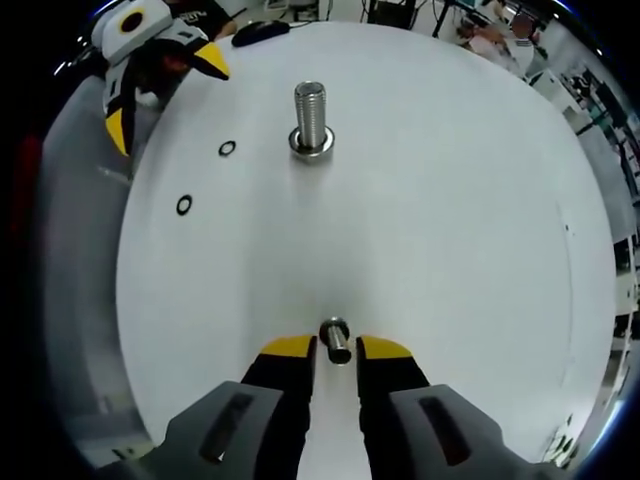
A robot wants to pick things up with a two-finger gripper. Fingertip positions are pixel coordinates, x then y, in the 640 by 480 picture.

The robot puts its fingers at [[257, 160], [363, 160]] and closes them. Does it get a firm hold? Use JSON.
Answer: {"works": false, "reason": "misses"}

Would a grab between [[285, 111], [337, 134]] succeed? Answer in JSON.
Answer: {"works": true}

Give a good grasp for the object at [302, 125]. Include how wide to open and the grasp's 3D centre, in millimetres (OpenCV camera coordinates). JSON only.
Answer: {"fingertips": [[282, 124], [339, 119]], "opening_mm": 41, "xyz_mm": [-11, -87, 131]}

